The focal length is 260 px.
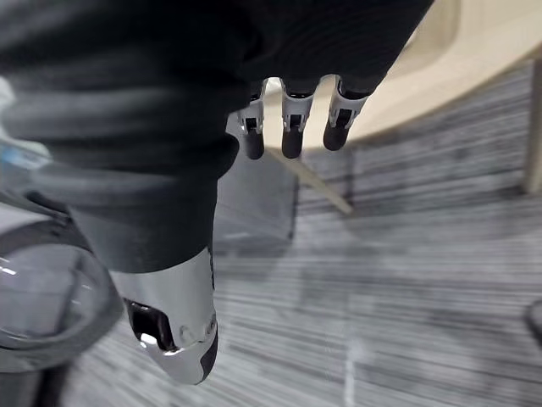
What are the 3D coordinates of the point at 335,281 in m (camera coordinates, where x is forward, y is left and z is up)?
(0.725, -0.204, -0.196)

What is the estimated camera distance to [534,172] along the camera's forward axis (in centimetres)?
47.8

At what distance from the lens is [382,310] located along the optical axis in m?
0.621

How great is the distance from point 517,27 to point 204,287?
0.318 metres

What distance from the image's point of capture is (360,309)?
65.9 cm

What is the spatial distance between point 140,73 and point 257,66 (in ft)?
0.098

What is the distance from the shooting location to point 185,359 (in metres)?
0.118

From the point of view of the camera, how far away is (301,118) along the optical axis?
143 mm

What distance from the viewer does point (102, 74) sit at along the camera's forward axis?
4.4 centimetres

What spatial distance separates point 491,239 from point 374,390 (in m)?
0.417

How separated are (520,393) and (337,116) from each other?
24.28 inches

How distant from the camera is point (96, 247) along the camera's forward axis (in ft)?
0.243

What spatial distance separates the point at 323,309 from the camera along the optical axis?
2.401ft

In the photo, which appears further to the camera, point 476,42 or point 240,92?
point 476,42

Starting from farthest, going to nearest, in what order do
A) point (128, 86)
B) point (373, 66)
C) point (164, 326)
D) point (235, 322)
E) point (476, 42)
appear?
point (235, 322) > point (476, 42) > point (164, 326) > point (373, 66) > point (128, 86)

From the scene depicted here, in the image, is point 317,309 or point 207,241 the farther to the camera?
point 317,309

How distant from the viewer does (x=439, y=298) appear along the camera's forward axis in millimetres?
546

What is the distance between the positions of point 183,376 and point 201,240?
8.8 cm

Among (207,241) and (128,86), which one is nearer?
(128,86)

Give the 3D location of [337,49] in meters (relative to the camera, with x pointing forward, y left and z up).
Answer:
(0.063, -0.018, 0.040)

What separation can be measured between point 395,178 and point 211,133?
71.6cm

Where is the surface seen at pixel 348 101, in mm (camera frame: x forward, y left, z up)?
(116, -38, 51)

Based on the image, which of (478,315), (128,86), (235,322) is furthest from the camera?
(235,322)
